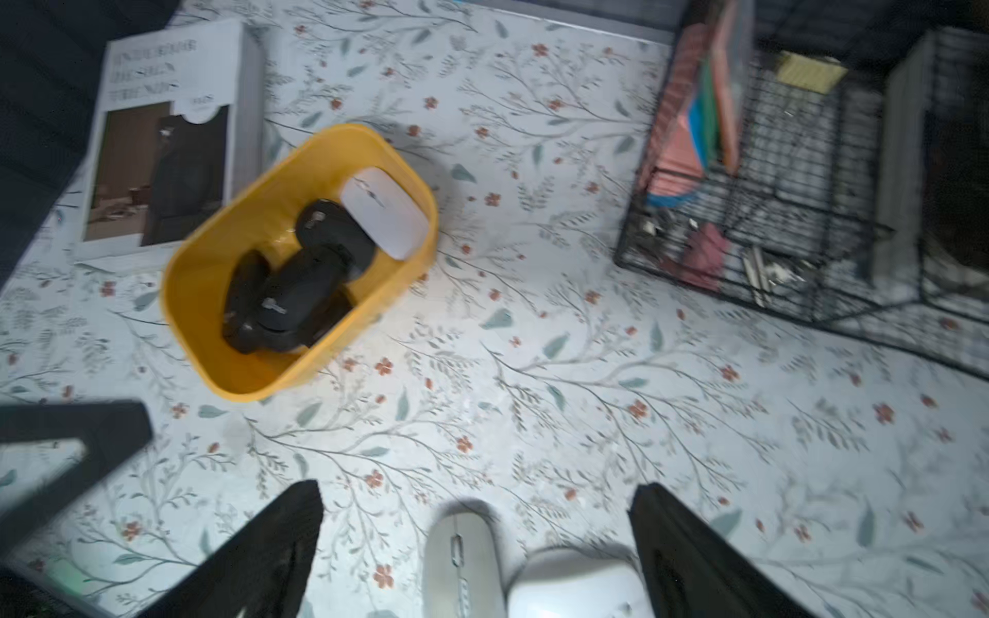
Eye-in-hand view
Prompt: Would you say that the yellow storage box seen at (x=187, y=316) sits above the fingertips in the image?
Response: yes

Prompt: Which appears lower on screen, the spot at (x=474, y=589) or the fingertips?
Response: the spot at (x=474, y=589)

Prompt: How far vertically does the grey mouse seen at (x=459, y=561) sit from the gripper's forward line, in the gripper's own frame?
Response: down 21.8cm

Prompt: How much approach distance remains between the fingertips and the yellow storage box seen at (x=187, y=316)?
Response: 21.8cm

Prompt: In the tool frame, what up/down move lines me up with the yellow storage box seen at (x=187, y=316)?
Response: down 6.6cm

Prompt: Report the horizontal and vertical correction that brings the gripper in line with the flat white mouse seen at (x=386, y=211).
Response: left 10.2cm / up 0.6cm

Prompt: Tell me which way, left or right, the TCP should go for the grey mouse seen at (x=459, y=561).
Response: left

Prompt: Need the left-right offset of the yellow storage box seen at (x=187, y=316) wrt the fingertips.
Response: left 27.4cm

